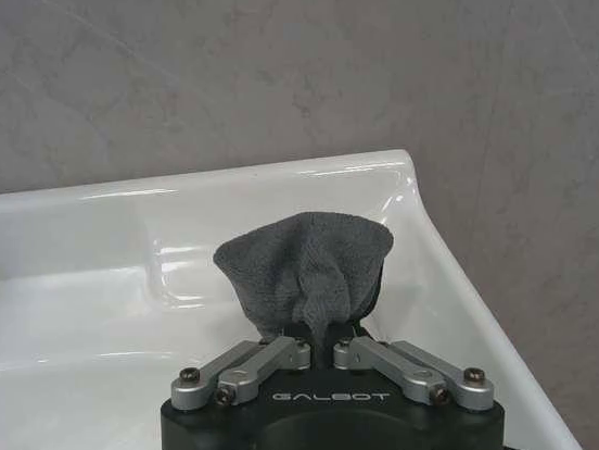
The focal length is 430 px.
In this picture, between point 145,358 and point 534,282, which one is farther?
point 534,282

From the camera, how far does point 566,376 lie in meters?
0.56

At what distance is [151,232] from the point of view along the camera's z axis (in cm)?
33.4

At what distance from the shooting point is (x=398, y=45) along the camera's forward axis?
0.31m

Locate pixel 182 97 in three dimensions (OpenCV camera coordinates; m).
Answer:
(-0.086, -0.094, 0.315)

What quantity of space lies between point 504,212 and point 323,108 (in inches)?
8.10

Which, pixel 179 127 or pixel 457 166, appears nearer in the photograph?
pixel 179 127

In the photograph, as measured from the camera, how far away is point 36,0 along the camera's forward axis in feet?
0.90

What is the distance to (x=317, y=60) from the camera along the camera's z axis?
0.31 meters

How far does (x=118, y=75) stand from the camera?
302 mm

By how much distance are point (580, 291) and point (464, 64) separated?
1.022 ft

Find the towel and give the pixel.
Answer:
[307, 267]

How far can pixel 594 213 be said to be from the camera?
1.367ft

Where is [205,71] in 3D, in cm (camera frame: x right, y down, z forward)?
(-6.7, -11.0, 30.6)

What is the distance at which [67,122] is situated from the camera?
1.034 feet

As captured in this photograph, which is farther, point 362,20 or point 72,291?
point 72,291

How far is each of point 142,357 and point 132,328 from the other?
0.03 m

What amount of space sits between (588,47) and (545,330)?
1.066 ft
